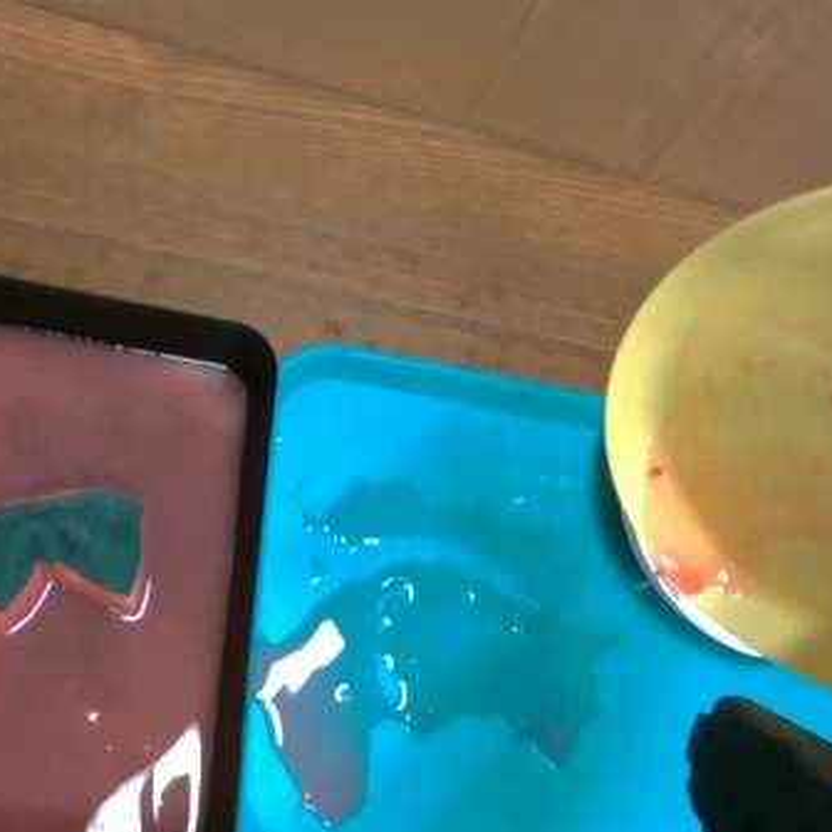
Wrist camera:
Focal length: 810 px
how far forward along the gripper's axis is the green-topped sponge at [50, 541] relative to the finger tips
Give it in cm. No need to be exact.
26 cm.
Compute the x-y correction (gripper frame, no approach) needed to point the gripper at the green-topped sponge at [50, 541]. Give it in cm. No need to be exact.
Left by 12 cm; down by 14 cm.
